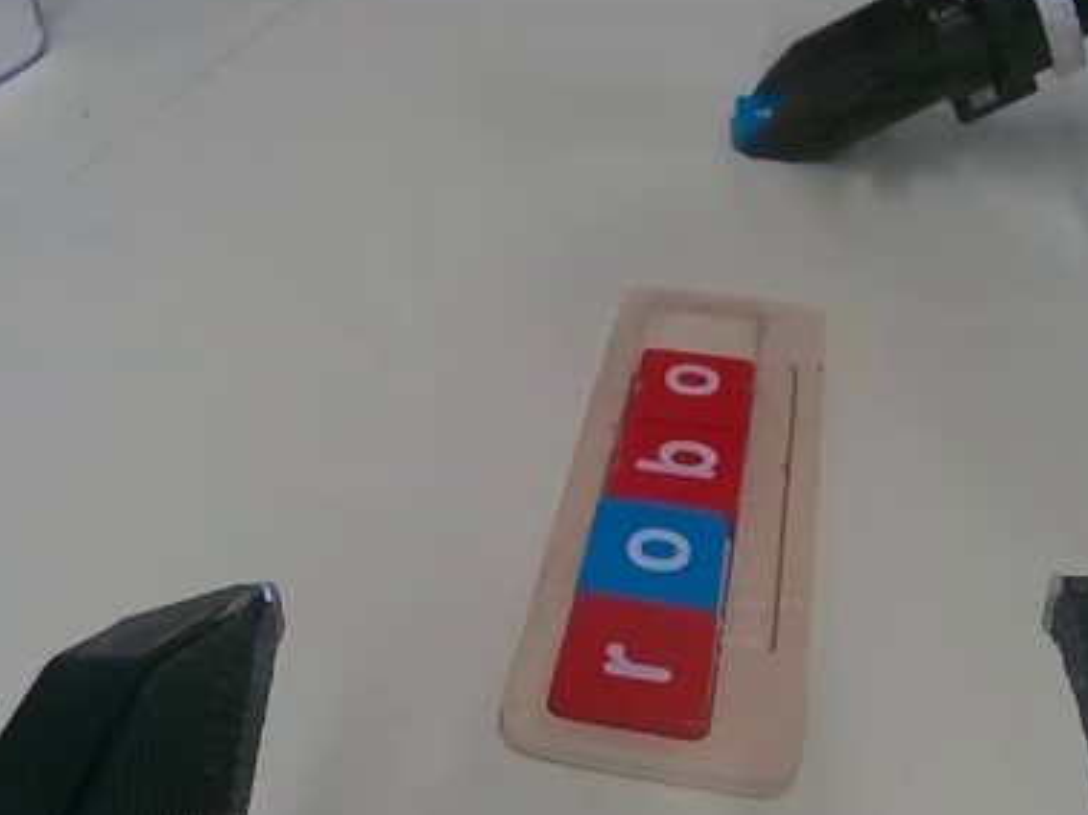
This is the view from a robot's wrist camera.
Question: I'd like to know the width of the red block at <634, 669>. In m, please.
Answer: roughly 0.027 m

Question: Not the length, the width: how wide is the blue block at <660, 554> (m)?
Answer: roughly 0.028 m

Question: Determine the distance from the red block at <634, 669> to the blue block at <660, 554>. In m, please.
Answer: roughly 0.029 m

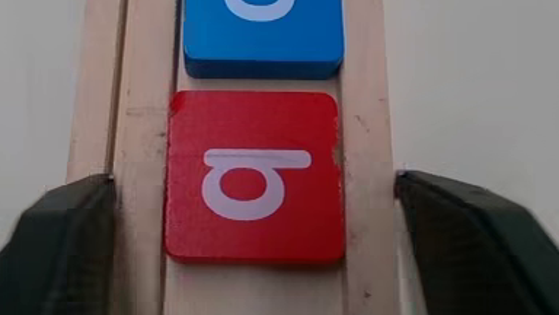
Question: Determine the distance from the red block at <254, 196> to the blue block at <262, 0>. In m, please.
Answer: roughly 0.037 m

